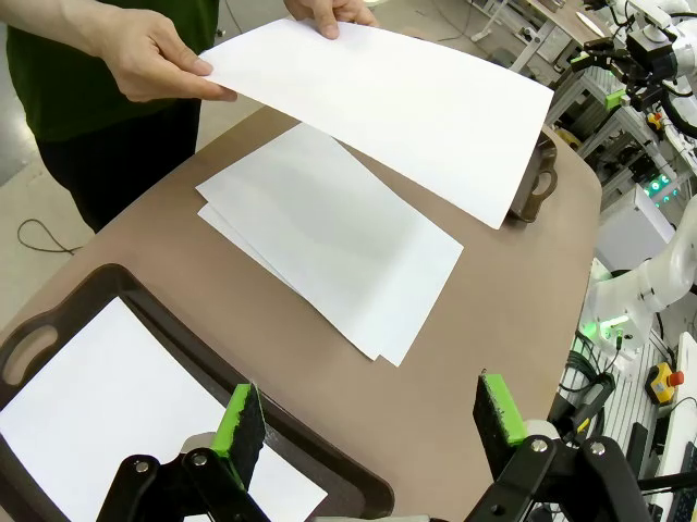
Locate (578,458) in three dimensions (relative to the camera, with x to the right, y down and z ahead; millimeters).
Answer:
(66, 55, 89)

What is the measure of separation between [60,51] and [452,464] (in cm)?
69.4

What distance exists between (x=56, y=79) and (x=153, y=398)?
1.402 ft

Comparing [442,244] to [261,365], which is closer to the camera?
[261,365]

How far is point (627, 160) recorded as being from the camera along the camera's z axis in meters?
2.076

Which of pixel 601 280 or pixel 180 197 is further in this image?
pixel 601 280

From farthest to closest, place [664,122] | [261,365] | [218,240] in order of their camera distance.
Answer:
[664,122], [218,240], [261,365]

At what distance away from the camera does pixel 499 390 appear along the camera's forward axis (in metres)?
0.126

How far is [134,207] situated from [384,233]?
1.039ft

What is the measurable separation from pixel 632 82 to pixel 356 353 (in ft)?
1.858

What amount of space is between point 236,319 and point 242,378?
7.3cm

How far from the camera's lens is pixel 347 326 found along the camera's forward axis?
442mm

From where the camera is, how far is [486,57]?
2645 millimetres

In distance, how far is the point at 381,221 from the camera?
520 mm

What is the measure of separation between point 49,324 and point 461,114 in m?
0.427

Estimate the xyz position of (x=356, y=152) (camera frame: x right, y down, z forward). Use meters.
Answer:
(0.014, -0.165, 0.561)

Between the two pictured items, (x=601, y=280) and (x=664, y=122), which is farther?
(x=664, y=122)

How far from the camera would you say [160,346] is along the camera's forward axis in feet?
1.184

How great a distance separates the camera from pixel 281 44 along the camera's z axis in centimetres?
33.3

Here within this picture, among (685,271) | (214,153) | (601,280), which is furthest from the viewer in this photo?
(601,280)

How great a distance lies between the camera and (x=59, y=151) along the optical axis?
51.0 centimetres

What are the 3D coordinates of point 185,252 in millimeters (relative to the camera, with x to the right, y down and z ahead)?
(-180, -14, 415)

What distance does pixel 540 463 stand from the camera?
86 mm
